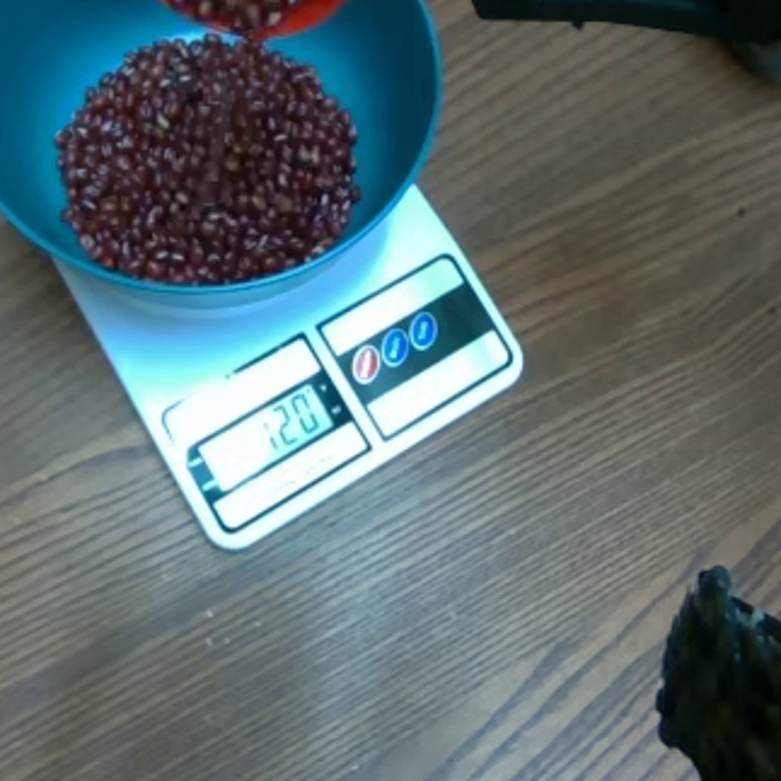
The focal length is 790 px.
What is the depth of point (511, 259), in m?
0.36
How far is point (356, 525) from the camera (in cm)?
32.6
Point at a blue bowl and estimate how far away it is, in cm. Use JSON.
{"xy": [61, 10], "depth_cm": 30.7}
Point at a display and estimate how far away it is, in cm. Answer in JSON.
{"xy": [293, 419], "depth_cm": 32.0}
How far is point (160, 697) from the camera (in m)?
0.30
